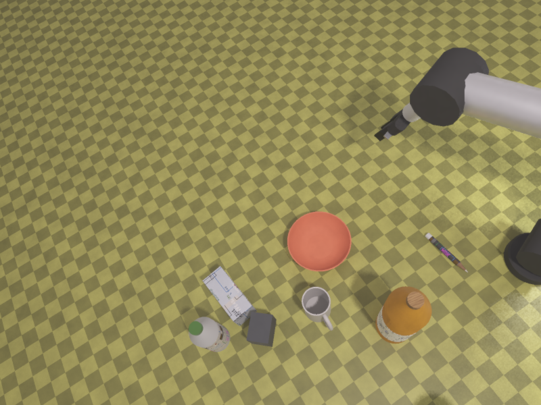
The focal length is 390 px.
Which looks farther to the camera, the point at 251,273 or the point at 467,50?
the point at 251,273

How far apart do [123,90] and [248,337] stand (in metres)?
1.068

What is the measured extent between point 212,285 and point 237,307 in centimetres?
9.4

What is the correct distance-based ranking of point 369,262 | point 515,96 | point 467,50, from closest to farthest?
1. point 515,96
2. point 467,50
3. point 369,262

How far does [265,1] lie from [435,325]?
137.0 centimetres

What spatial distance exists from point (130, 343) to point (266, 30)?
121.4cm

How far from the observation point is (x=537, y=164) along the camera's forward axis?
3.677ft

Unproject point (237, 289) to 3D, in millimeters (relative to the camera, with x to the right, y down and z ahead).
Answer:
(-86, 229, 1015)

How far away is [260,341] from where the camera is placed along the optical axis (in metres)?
0.950

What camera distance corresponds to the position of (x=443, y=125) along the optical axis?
2.470 feet

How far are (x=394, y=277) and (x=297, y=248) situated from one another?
10.73 inches

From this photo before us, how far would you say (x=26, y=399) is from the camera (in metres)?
1.046

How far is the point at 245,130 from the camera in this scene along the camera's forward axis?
132.9cm

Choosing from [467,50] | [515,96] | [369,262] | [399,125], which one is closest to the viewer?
[515,96]

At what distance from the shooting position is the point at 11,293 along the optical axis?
1189mm

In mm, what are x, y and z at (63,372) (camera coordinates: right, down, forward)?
(-564, 464, 1062)

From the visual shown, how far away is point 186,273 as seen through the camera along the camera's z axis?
3.721 ft

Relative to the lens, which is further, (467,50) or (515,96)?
(467,50)

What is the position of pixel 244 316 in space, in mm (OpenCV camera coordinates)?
(-68, 296, 1010)

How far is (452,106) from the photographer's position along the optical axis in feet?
2.300

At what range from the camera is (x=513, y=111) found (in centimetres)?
65.4

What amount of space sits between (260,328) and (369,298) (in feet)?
0.982
